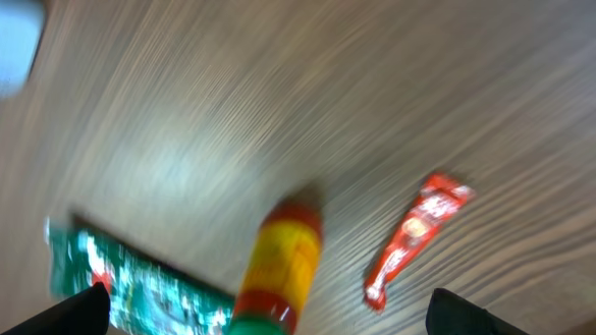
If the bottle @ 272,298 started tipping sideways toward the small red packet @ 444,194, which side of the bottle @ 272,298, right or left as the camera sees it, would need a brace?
right
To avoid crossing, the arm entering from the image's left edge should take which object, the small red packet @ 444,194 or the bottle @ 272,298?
the bottle
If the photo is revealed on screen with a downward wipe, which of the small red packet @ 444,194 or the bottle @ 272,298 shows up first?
the small red packet
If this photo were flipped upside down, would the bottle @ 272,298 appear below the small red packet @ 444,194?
no
